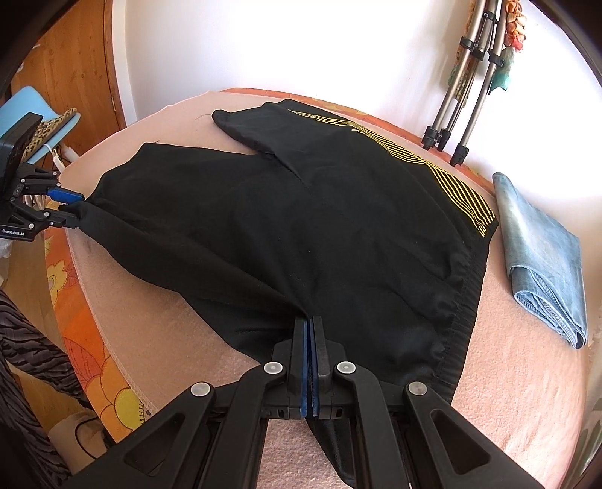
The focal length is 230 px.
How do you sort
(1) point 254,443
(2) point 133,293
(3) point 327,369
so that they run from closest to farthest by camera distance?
(1) point 254,443 → (3) point 327,369 → (2) point 133,293

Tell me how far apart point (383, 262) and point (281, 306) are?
92 millimetres

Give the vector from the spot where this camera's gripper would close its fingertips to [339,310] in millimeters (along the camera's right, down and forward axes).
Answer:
(23, -2, 25)

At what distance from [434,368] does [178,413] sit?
157mm

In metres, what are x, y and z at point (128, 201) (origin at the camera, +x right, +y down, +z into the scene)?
(-0.196, -0.065, 0.196)

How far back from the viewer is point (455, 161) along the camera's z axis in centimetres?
33.6

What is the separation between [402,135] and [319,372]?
1.568 feet

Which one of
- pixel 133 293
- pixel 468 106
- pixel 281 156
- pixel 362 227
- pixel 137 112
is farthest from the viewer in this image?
pixel 137 112

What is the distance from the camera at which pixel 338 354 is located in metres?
0.086

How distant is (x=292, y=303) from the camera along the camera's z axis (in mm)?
134

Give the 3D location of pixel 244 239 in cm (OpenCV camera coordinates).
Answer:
(-4.7, -1.6, 17.8)

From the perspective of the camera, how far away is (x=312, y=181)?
225 mm

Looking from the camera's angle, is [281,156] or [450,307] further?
[281,156]

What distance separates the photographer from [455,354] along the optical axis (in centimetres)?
13.8

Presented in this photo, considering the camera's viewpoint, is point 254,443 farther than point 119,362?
No

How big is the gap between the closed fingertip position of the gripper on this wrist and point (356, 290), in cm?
5.2

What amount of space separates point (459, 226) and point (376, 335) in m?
0.173

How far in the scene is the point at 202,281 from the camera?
0.148 m

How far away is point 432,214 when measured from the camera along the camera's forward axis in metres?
0.216

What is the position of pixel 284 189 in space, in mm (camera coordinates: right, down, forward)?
(-19, -68, 215)

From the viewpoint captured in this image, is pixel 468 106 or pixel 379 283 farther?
pixel 468 106

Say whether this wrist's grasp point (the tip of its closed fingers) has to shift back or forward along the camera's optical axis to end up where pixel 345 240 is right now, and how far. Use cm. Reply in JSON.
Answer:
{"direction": "forward", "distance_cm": 5.9}

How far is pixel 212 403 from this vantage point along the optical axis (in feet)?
0.191

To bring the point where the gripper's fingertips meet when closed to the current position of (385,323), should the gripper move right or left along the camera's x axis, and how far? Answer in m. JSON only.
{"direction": "right", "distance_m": 0.056}

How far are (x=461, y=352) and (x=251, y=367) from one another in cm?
15.5

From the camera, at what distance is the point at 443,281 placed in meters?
0.174

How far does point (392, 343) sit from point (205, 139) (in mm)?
352
